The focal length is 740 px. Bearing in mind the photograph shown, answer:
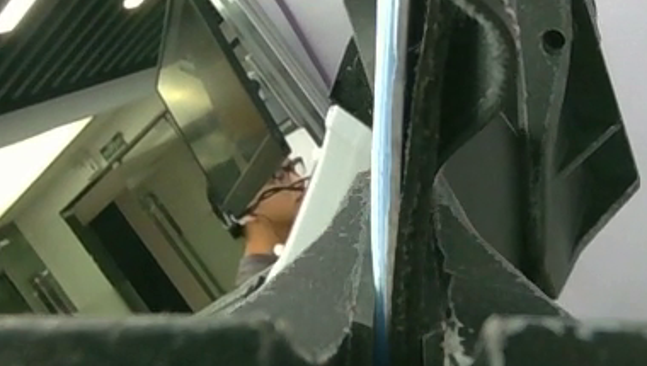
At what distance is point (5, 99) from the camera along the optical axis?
14.461ft

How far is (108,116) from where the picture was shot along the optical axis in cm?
481.7

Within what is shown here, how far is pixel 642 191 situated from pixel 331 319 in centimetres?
67.8

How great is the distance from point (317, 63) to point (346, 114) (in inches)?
16.94

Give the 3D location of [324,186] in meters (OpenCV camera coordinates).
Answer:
(0.002, 0.001, 0.440)

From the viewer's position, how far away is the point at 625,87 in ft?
2.151

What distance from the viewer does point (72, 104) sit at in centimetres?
471.1

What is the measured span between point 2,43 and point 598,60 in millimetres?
4003

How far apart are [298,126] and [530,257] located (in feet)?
2.057

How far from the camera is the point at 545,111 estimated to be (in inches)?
8.68

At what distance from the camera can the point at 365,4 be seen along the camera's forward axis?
0.887 feet

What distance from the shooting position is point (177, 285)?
4.820 meters

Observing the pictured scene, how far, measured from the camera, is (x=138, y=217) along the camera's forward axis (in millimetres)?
4804

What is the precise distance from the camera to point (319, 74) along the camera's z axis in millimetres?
820

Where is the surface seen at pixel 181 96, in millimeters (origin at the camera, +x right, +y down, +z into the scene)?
(-165, -105, 891)

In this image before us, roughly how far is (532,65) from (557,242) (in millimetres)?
57

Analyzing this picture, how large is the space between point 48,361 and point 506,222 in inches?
7.03

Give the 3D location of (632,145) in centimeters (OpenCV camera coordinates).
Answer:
(29.5, -3.5, 67.3)
